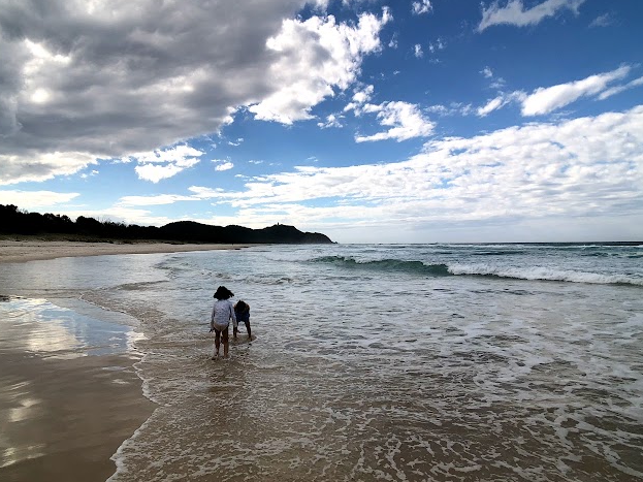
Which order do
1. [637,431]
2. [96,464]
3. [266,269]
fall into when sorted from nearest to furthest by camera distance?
1. [96,464]
2. [637,431]
3. [266,269]

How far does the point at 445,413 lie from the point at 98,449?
15.3ft

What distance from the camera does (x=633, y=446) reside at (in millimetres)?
5155

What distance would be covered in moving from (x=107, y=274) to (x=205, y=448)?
87.6ft

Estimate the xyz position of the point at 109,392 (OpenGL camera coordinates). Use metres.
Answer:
(-3.48, -2.48, -6.29)

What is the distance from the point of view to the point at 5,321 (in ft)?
36.1

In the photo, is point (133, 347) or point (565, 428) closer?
point (565, 428)

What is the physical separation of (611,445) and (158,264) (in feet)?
127

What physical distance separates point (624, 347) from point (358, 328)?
20.7ft

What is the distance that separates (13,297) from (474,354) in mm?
17212

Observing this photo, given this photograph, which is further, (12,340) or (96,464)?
(12,340)

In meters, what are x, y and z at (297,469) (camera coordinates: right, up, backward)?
(-0.27, -2.46, -4.33)

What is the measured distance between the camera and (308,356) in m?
8.71

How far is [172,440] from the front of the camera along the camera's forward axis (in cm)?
485

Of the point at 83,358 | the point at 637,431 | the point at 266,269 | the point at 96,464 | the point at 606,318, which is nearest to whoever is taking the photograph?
the point at 96,464

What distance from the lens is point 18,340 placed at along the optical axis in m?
9.11

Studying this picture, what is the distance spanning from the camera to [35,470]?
3.99 metres

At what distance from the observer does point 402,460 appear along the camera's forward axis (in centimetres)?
465

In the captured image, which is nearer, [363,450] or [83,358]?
[363,450]

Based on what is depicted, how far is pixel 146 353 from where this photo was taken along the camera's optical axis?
878 centimetres

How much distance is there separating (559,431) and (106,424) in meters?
6.03

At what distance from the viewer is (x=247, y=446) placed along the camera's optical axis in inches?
188

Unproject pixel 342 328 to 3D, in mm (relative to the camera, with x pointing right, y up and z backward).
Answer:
(558, -2561, -11560)
